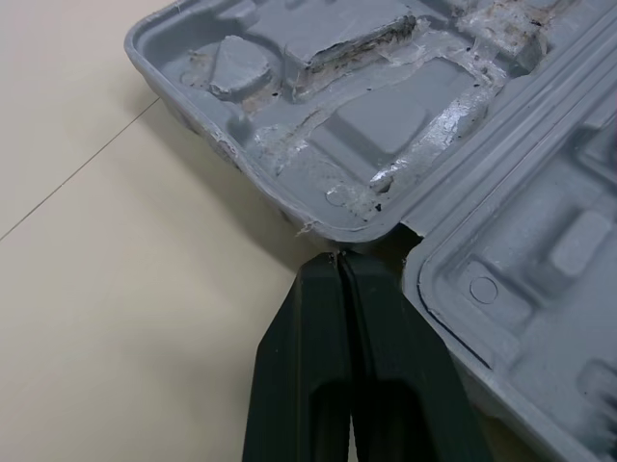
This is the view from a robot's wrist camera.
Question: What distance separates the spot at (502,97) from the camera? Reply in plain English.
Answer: Roughly 12.2 centimetres.

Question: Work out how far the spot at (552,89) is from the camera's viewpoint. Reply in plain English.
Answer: It's roughly 12.4 centimetres from the lens.

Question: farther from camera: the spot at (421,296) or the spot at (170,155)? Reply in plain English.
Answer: The spot at (170,155) is further.

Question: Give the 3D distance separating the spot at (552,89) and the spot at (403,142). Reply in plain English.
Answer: Close to 5.5 centimetres.

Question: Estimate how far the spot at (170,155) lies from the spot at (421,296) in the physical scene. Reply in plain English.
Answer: 12.7 centimetres or so.

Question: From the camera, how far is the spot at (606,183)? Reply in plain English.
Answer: About 12.3 centimetres from the camera.

